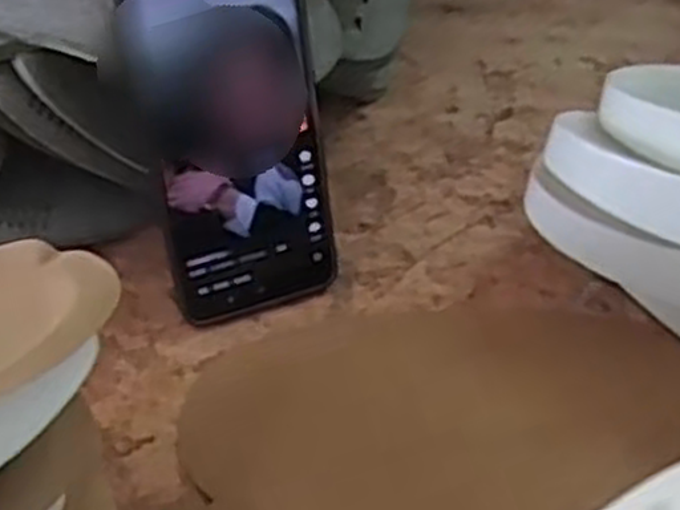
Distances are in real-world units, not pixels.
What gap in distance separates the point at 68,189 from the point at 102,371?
0.319 ft

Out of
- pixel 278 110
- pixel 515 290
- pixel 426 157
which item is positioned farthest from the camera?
pixel 426 157

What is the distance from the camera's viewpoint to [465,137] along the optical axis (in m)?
0.569

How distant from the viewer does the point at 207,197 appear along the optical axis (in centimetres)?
44.3

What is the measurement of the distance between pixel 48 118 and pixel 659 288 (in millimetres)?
281

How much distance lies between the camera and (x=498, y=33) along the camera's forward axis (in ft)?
2.058

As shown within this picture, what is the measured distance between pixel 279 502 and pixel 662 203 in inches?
7.68

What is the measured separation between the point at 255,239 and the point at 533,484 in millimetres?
158

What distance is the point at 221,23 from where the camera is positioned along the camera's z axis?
0.414 metres

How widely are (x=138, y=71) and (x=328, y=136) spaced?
17.0 cm

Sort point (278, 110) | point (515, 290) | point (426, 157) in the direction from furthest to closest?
point (426, 157)
point (515, 290)
point (278, 110)

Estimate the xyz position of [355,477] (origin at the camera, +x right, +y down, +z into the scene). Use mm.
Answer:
(6, 89, 414)

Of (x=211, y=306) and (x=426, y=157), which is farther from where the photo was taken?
(x=426, y=157)

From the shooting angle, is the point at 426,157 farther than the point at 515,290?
Yes

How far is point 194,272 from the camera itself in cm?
45.7

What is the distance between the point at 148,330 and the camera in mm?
471

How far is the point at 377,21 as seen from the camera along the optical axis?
1.766 ft

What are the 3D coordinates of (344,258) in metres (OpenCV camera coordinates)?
(0.002, 0.002, 0.504)

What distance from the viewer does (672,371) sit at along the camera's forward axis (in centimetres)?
47.1

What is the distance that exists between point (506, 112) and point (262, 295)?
19.6 centimetres

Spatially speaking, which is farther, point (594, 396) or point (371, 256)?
point (371, 256)

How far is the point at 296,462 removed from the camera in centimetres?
41.9

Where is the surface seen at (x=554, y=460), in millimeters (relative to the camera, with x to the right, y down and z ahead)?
(86, 82, 422)
